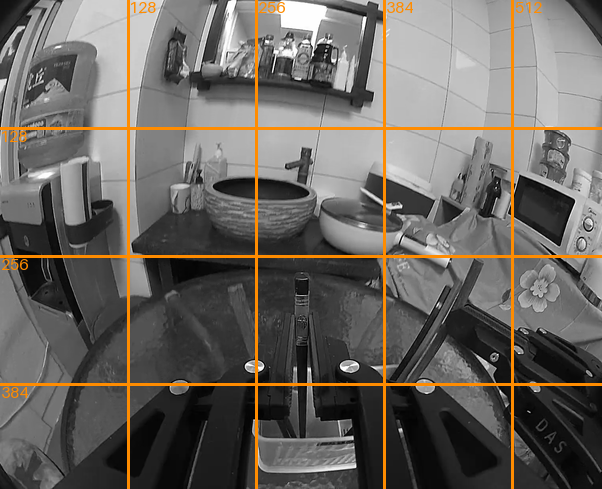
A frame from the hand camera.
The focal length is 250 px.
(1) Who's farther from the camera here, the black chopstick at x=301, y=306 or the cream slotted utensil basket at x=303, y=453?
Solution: cream slotted utensil basket
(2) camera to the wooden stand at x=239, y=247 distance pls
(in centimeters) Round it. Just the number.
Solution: 71
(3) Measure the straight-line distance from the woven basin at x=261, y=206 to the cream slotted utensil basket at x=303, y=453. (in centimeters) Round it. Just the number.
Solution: 60
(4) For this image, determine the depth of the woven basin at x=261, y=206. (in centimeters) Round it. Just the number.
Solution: 66
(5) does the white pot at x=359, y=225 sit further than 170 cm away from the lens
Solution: no
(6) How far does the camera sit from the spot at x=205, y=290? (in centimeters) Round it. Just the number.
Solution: 52
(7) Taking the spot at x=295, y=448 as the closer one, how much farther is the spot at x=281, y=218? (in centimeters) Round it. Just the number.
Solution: 56
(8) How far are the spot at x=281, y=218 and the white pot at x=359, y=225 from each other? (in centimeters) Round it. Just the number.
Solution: 23
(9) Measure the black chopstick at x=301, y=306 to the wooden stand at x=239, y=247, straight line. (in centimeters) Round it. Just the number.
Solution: 62
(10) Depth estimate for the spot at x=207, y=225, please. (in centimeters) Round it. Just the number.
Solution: 83
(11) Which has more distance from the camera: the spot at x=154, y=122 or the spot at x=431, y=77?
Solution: spot at x=431, y=77
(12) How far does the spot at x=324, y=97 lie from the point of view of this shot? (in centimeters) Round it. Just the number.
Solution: 92
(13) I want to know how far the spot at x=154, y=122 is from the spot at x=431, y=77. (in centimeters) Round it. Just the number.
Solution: 122
